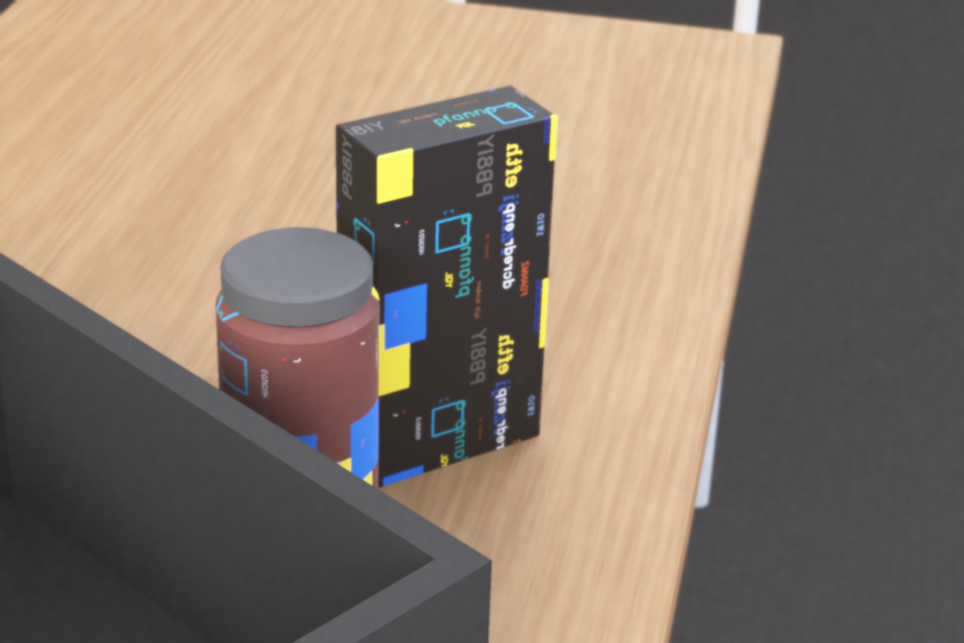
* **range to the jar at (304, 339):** 81.9 centimetres.
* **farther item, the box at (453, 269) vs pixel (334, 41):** Pixel (334, 41).
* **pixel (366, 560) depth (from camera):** 72.2 centimetres.
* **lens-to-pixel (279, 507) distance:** 75.2 centimetres.
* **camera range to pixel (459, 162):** 86.8 centimetres.
